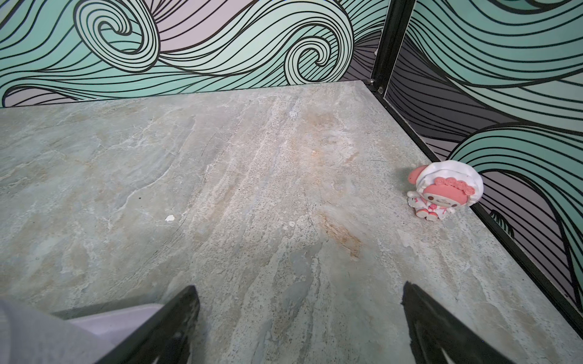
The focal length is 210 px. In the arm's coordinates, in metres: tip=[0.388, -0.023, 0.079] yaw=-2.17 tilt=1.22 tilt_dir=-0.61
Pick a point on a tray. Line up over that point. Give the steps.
Tray: at (116, 316)
Where the gripper would land: (293, 328)
Gap right in the image ~ -0.130 m
Gap up in the image ~ 0.007 m
Image right, in the arm's axes = (cos(yaw), sin(yaw)) = (cos(-2.17), sin(-2.17)) = (-0.564, -0.826)
Image up, in the arm's axes = (-sin(yaw), cos(yaw)) = (0.826, -0.564)
Move = gap right * image right + gap up * image up = -0.130 * (-0.564, -0.826) + 0.007 * (0.826, -0.564) = (0.079, 0.103) m
Target = tip + move = (0.388, -0.023) + (0.079, 0.103) = (0.467, 0.080) m
Distance to move = sqrt(0.079**2 + 0.103**2) = 0.130 m
Lined up already (within 0.02 m)? 0.130 >= 0.02, so no
